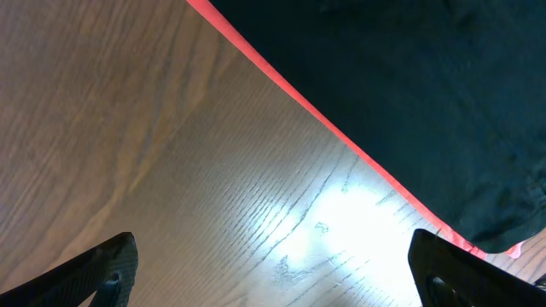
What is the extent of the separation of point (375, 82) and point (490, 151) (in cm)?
14.4

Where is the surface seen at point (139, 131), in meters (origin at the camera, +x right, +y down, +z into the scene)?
(-0.132, -0.021, 0.278)

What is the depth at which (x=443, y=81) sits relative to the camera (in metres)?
0.26

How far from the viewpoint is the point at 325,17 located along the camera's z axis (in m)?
0.25

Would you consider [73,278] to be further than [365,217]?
No

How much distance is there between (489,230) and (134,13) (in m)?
0.43

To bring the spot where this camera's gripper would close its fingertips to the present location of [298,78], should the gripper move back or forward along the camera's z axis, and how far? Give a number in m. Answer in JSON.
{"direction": "forward", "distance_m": 0.168}

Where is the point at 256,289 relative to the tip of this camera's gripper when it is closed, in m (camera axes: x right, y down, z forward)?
(-0.017, 0.131, 0.238)

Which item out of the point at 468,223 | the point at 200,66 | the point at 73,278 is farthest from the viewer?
the point at 468,223

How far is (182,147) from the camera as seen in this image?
0.28 metres

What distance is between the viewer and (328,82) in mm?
264

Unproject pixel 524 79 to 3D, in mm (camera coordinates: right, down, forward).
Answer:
(246, -70, 265)

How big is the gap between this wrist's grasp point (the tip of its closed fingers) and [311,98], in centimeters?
19.8

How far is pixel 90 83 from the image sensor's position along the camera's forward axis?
26.4 centimetres

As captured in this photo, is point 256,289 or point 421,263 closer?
point 421,263

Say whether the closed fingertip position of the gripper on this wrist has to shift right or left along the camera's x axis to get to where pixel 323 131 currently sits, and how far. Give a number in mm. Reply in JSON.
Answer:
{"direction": "right", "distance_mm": 54}

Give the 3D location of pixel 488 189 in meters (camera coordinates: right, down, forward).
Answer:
(0.235, 0.040, 0.295)

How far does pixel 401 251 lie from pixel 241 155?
21.8cm

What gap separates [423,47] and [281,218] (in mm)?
221

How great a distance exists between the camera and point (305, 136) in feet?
0.93

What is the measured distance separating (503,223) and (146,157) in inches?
15.58

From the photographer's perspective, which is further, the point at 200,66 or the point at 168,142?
the point at 168,142

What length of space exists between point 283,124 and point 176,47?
12.5 centimetres

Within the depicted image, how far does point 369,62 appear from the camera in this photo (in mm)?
259

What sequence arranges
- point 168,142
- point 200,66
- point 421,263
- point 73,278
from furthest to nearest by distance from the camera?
1. point 168,142
2. point 200,66
3. point 421,263
4. point 73,278

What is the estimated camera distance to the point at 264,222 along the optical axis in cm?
30.8

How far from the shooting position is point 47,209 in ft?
0.98
